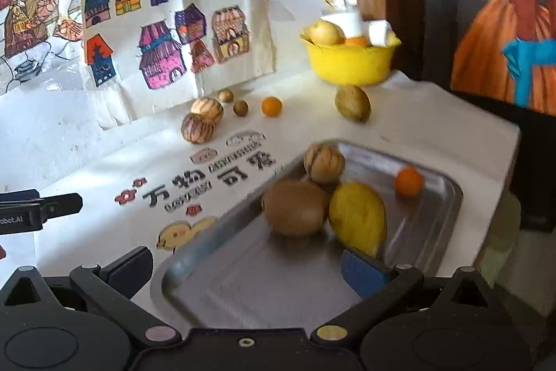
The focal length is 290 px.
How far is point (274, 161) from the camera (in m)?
0.378
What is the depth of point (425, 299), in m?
0.073
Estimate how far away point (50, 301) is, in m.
0.058
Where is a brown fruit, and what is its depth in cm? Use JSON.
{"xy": [294, 206], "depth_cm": 25.5}
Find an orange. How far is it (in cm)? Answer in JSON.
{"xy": [409, 180], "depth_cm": 27.6}
